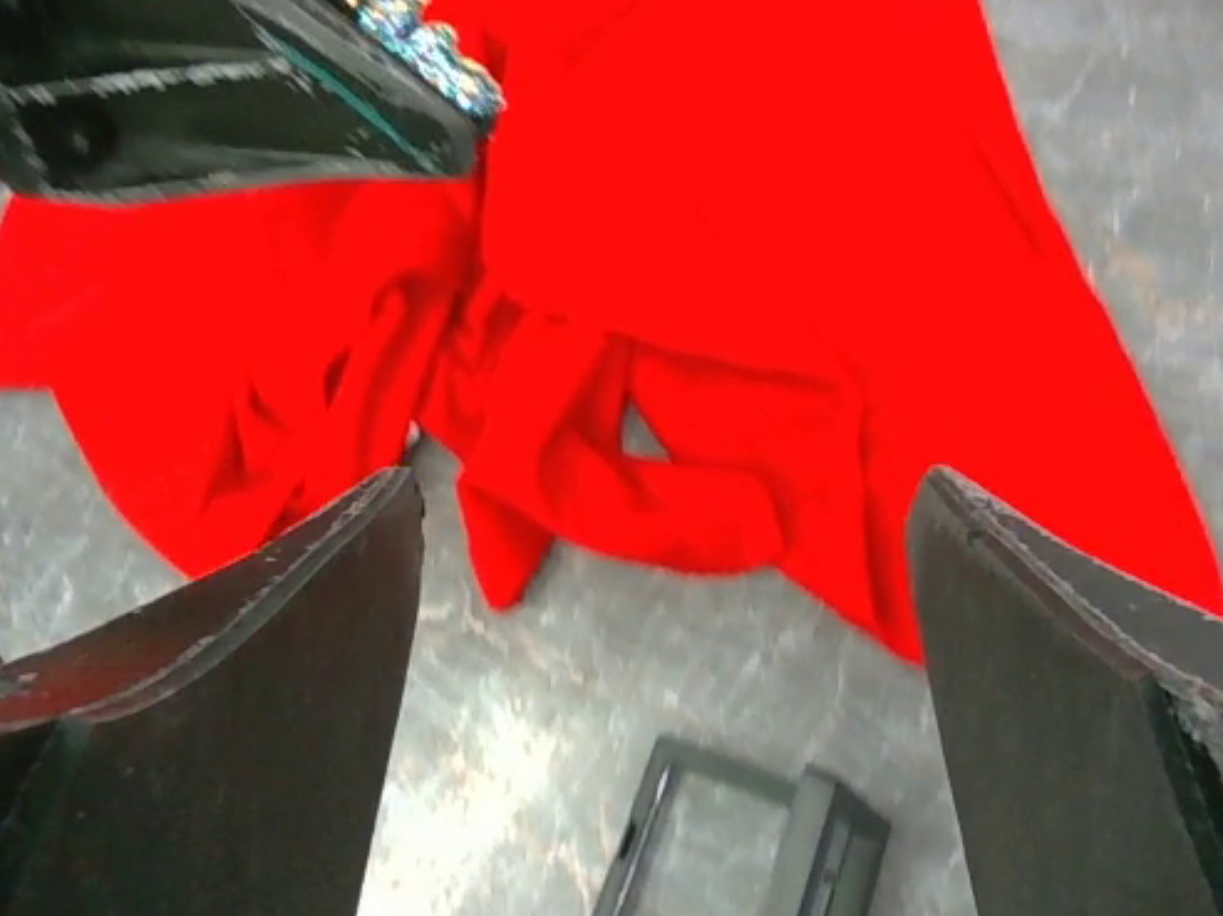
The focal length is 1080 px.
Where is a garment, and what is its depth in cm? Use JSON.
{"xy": [747, 251], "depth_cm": 43.9}
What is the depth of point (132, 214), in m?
0.502
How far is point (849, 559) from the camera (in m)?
0.372
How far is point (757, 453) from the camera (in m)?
0.400
